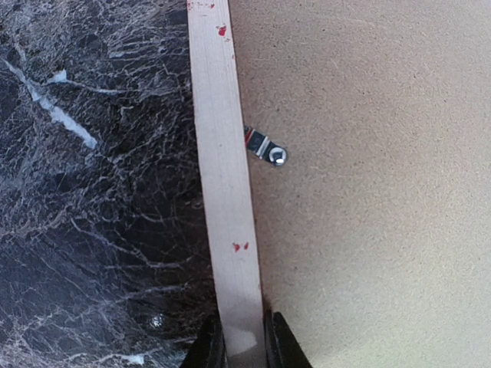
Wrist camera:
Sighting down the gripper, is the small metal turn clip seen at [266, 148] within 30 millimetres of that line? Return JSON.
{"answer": false}
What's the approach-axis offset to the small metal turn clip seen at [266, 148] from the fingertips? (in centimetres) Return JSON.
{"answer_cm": 3.4}
